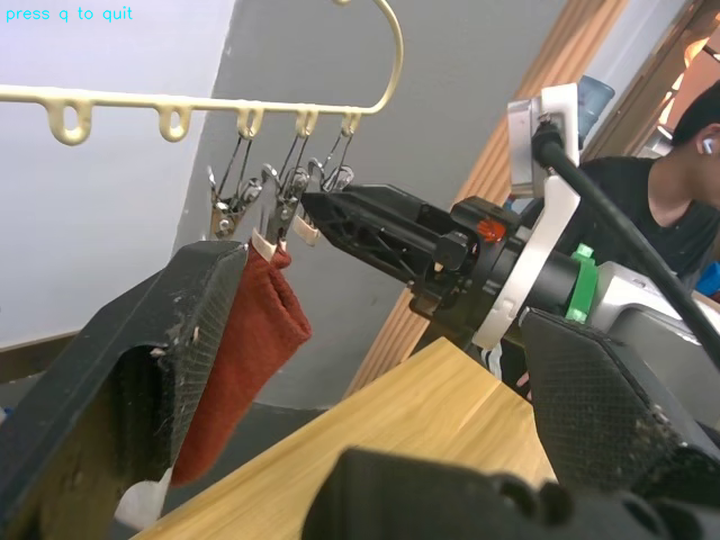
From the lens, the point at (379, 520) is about 0.049 m away.
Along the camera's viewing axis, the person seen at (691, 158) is 0.848 m out.
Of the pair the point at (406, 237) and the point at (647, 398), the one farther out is the point at (406, 237).
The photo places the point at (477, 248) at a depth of 0.170 m.
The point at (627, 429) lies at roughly 0.069 m from the camera.
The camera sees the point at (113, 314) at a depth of 0.067 m.
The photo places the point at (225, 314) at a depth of 0.085 m.
